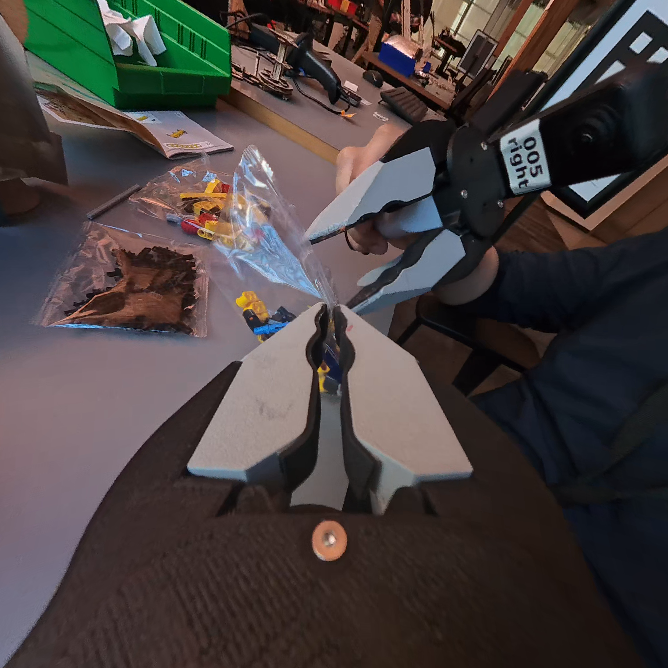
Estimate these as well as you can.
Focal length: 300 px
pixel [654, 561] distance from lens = 19.1 centimeters
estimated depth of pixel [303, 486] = 18.9 centimeters
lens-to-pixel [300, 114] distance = 58.6 centimeters
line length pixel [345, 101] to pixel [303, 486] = 96.2 centimeters
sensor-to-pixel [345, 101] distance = 80.8 centimeters
